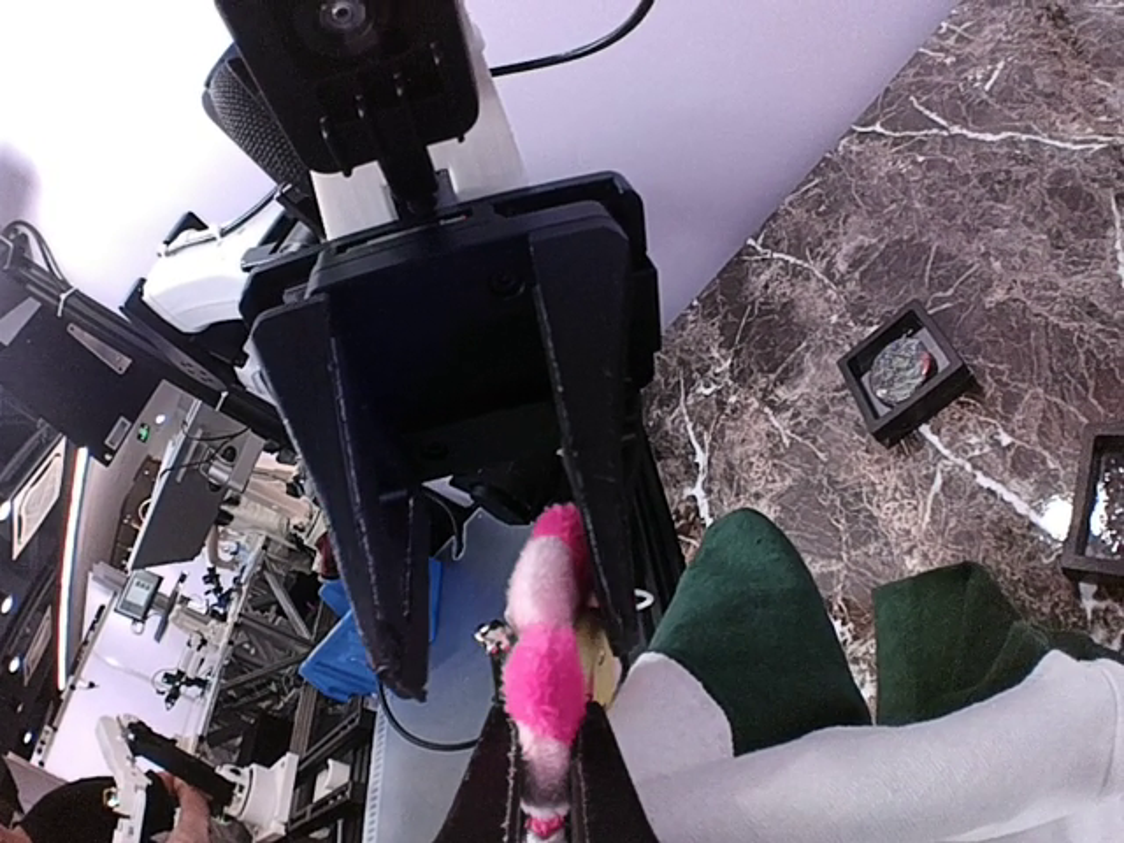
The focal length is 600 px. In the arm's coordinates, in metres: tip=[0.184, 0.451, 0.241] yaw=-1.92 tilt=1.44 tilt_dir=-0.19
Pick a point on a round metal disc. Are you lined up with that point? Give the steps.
Round metal disc: pixel (903, 364)
Spot straight below the gripper: (949, 813)
Error right in the picture ≈ 0.086 m, after correcting for the viewing angle (in raw pixels, the point is left of the landing spot)
Error up in the picture ≈ 0.227 m
Picture right, in the arm's axes = (cos(yaw), sin(yaw)) = (cos(-1.92), sin(-1.92)) = (-0.342, -0.940)
Picture up, in the arm's axes = (-sin(yaw), cos(yaw)) = (0.940, -0.342)
Move = error right × picture right + error up × picture up = 0.086 × (-0.342, -0.940) + 0.227 × (0.940, -0.342) = (0.184, -0.158) m
New position = tip + move = (0.184, 0.451) + (0.184, -0.158) = (0.368, 0.293) m
Length of the move = √(0.184² + (-0.158)²) = 0.243 m
Lined up (within 0.02 m)? 0.243 ≥ 0.02, so no
